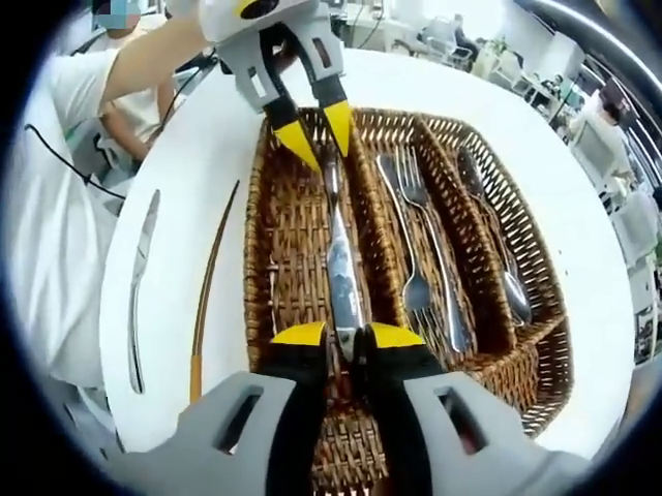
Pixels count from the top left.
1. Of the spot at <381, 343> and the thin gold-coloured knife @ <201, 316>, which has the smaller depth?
the spot at <381, 343>
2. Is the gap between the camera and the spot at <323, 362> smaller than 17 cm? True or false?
true
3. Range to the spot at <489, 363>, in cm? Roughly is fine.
10 cm
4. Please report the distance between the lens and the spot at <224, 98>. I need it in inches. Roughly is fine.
12 in
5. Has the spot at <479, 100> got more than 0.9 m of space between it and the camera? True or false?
false
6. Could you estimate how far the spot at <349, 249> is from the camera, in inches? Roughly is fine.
6 in
